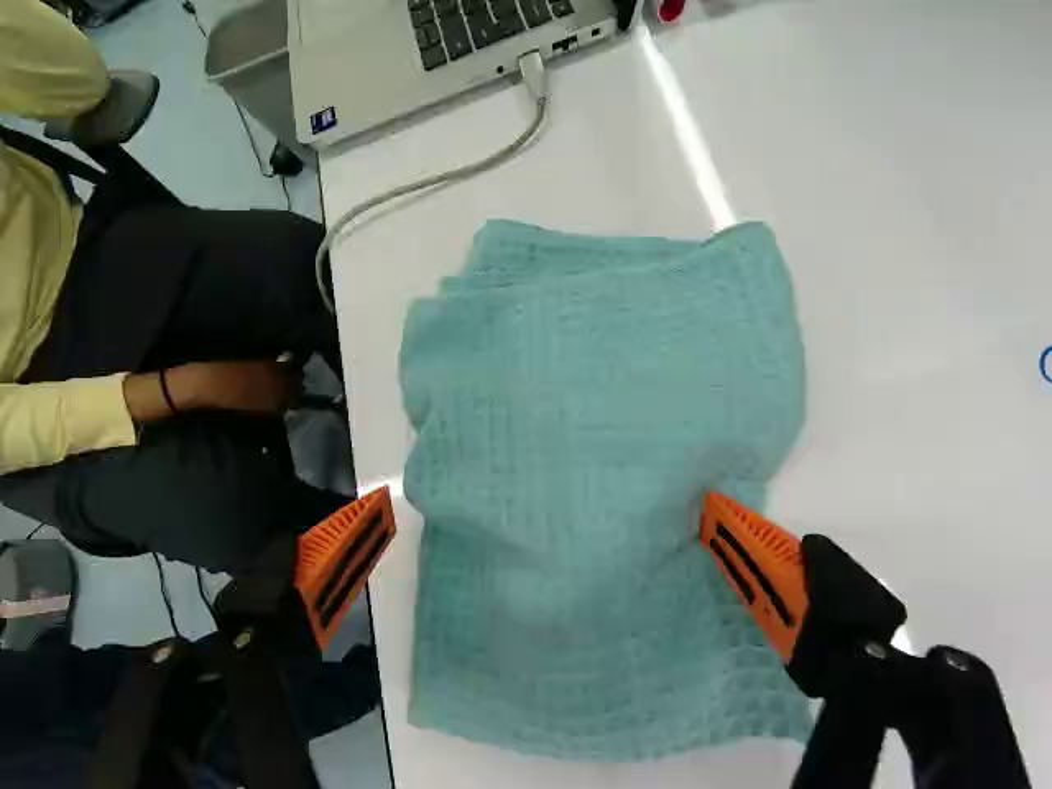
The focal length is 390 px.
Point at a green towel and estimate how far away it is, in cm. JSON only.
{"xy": [592, 411], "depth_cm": 17.4}
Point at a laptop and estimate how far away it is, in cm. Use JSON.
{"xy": [364, 64], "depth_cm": 26.7}
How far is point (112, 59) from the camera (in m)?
1.795
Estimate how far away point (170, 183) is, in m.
1.467
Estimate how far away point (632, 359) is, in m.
0.181
